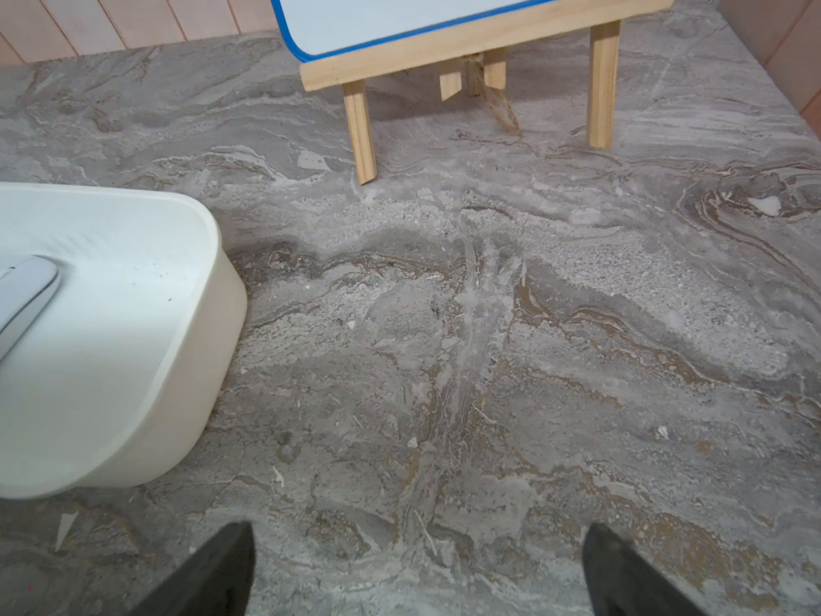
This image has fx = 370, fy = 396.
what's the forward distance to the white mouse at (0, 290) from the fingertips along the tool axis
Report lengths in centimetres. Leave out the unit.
18.1
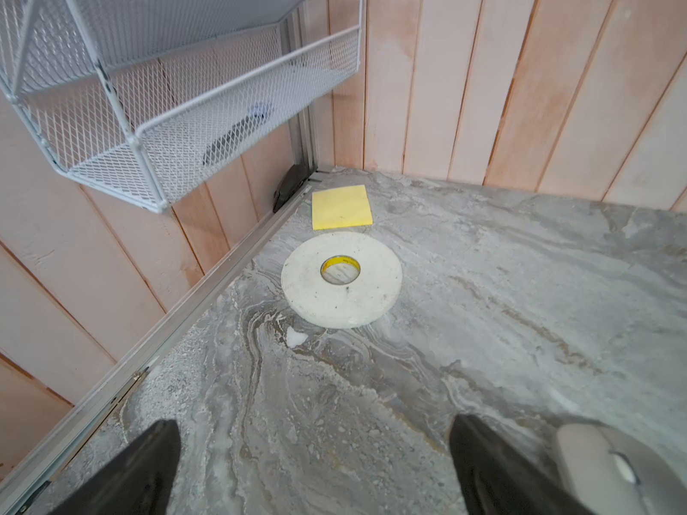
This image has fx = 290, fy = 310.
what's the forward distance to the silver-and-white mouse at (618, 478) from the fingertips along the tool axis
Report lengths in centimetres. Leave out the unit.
2.4
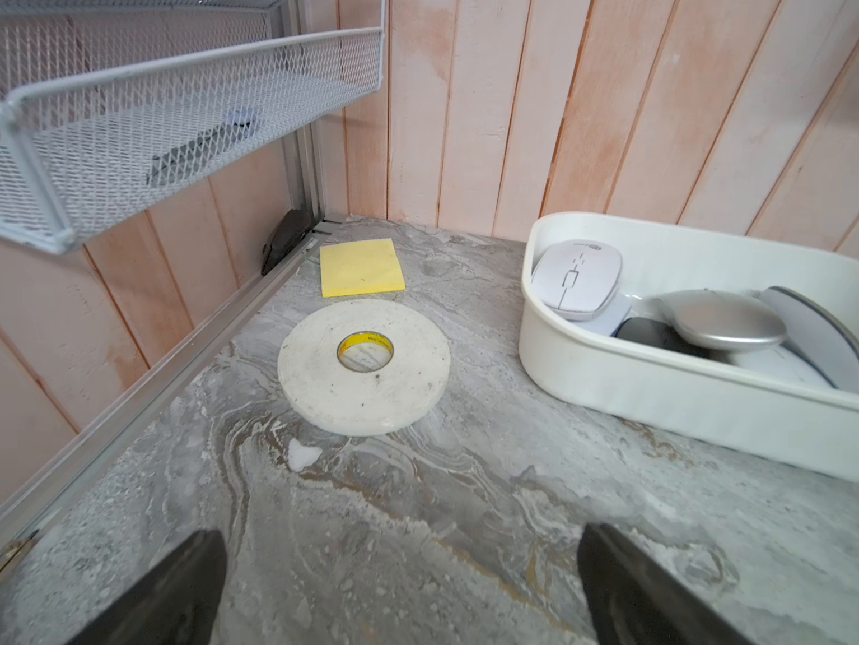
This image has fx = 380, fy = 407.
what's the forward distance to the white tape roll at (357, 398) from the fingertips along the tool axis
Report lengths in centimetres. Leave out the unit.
13.4
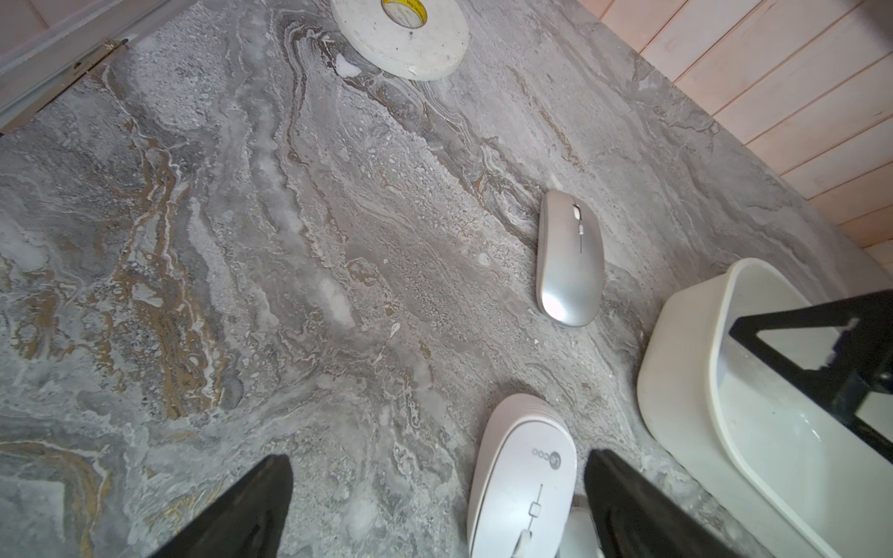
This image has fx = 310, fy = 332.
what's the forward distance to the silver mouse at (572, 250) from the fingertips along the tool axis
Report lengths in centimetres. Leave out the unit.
16.4
